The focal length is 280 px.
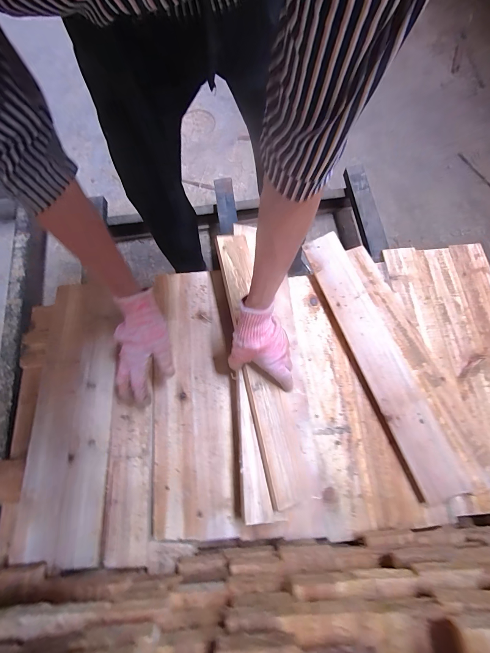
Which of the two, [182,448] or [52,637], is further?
[182,448]

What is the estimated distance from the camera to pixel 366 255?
588mm

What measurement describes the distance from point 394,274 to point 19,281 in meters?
1.01

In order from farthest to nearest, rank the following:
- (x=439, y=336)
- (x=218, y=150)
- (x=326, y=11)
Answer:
(x=218, y=150)
(x=439, y=336)
(x=326, y=11)

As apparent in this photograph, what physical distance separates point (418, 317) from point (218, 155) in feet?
3.41

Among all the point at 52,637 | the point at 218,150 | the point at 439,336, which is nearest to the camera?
the point at 52,637

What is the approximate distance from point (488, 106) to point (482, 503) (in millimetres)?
1758

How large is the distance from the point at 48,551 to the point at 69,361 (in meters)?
0.32

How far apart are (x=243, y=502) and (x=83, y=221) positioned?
462 mm

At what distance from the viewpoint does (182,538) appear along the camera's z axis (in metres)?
0.46

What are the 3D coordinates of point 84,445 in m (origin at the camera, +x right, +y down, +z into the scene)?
(-0.298, 0.220, 0.510)

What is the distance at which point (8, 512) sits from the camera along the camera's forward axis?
0.51 meters

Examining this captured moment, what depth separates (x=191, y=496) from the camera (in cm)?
47.8

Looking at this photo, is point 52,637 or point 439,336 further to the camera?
point 439,336

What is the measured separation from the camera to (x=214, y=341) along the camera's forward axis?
0.55m

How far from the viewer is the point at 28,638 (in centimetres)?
30.0

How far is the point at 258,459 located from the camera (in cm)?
45.3

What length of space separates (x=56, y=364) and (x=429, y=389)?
2.336 feet

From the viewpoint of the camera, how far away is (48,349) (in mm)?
561

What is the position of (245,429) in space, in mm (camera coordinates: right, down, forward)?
(2, 172, 461)

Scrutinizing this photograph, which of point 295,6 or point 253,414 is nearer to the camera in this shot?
point 295,6

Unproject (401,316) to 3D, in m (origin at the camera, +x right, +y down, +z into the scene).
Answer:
(0.306, -0.020, 0.540)

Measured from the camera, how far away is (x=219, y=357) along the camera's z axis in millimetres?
542
